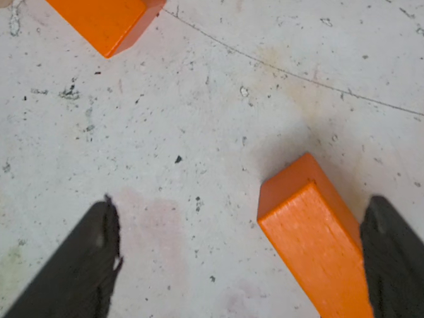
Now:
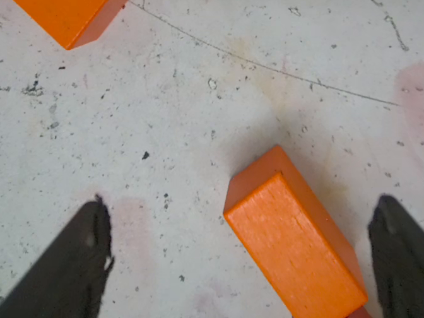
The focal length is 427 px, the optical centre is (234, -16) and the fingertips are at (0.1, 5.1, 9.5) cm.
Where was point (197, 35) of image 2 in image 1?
[229, 43]
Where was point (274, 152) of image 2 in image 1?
[305, 159]
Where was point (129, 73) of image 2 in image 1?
[162, 79]
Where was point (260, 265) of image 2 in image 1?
[291, 270]
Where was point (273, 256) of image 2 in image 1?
[305, 262]
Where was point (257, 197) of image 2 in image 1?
[291, 204]
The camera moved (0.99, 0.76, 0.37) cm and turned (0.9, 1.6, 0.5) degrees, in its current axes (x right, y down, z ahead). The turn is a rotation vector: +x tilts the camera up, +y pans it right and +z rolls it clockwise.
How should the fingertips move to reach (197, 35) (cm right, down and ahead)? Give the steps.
In image 1: (229, 43)
Lens distortion: small
Without the rotation = (229, 43) rotated by (-0.9, -1.6, -0.5) degrees = (218, 50)
Shift in x = 218 - 197 = 21 px
Pixels from centre = 218 - 234 = -16 px
Depth = (focal length × move right - pixels from centre × move ahead) / shift = (427 × 0.99 - (-16) × 0.37) / 21 = (422.73 - (-5.92)) / 21 = 428.65 / 21 = 20.4 cm
Right of the camera = (x - centre x) × depth / focal length = (197 - 234) × 20.4 / 427 = -1.8 cm
Down from the camera = (y - centre y) × depth / focal length = (35 - (-16)) × 20.4 / 427 = 2.4 cm
Offset = (right, down, depth) - fingertips = (-1.8, 2.4, 20.4) - (0.1, 5.1, 9.5) = (-1.9, -2.7, 10.9) cm
If I closed now, would that point be between the fingertips? no
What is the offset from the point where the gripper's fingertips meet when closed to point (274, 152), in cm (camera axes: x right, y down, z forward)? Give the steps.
In image 1: (305, 159)
Lens distortion: small
Without the rotation = (305, 159) rotated by (-0.9, -1.6, -0.5) degrees = (295, 166)
Shift in x = 295 - 274 = 21 px
Pixels from centre = 295 - 234 = 61 px
Depth = (focal length × move right - pixels from centre × move ahead) / shift = (427 × 0.99 - 61 × 0.37) / 21 = (422.73 - 22.57) / 21 = 400.16 / 21 = 19.1 cm
Right of the camera ≈ 1.8 cm
Down from the camera ≈ 7.0 cm
Offset = (right, down, depth) - fingertips = (1.8, 7.0, 19.1) - (0.1, 5.1, 9.5) = (1.7, 1.9, 9.6) cm
If I closed now, would that point be between the fingertips? no
